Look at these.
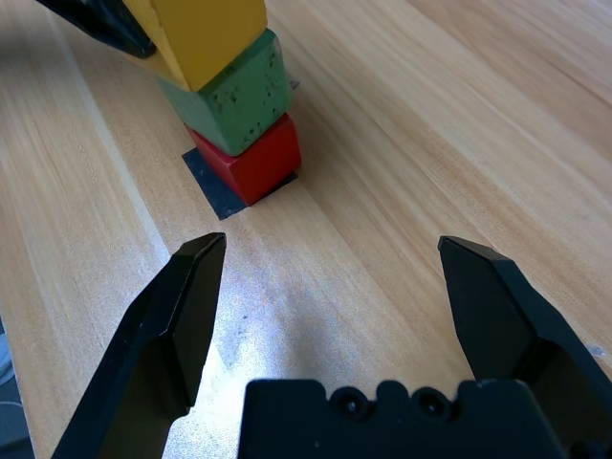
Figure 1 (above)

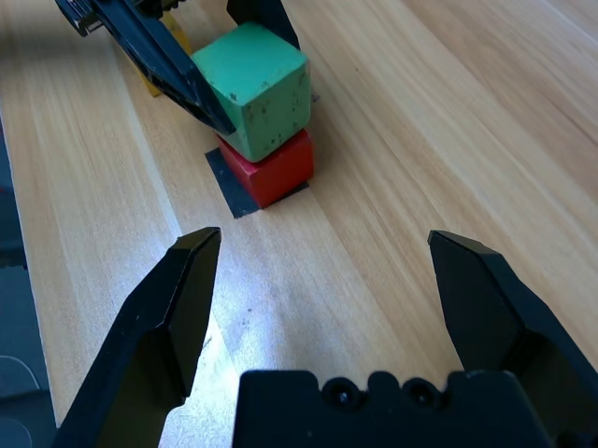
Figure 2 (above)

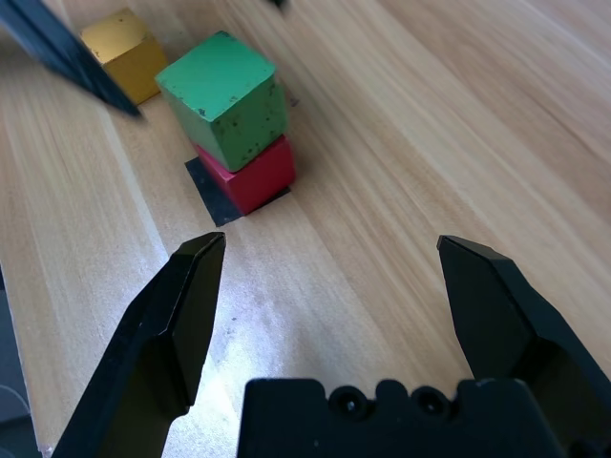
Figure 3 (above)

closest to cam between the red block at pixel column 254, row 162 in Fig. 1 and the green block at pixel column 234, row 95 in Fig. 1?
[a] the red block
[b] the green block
b
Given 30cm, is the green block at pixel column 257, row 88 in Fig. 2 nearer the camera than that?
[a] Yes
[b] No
a
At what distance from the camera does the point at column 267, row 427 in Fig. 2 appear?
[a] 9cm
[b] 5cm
b
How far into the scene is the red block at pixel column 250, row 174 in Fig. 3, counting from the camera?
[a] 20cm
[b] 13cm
a
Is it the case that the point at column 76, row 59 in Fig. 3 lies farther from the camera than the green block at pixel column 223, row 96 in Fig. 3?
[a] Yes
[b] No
b
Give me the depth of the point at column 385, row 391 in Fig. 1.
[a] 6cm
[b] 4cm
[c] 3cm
a
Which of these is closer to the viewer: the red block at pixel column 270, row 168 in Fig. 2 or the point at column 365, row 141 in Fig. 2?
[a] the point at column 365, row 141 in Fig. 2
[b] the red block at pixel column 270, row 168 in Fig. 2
b
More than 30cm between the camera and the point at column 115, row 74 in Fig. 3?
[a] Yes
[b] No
b
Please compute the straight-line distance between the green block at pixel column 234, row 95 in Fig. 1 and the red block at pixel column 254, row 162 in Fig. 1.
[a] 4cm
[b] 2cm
a
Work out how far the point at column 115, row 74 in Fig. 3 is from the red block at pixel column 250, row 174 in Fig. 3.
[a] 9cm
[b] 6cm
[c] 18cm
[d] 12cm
d
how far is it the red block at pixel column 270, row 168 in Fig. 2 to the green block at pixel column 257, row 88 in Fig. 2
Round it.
5cm
